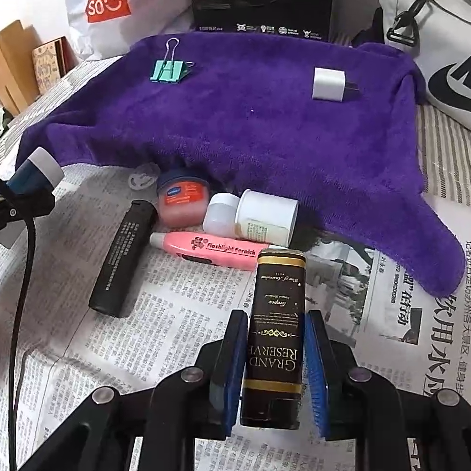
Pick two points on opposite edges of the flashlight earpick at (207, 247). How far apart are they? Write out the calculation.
Physical span: about 1.7 cm
Endpoints: (205, 262), (210, 234)
Span in the image = sqrt((210 - 205)^2 + (262 - 234)^2) = 28 px
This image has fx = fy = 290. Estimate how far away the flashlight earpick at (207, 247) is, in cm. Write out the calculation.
Depth = focal length * physical span / span in the image = 290 * 1.7 / 28 = 17.6 cm
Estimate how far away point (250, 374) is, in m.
0.11
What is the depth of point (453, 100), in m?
0.23
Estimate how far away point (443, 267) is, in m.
0.15
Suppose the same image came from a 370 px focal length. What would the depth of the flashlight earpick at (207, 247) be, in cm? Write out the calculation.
Depth = focal length * physical span / span in the image = 370 * 1.7 / 28 = 22.5 cm
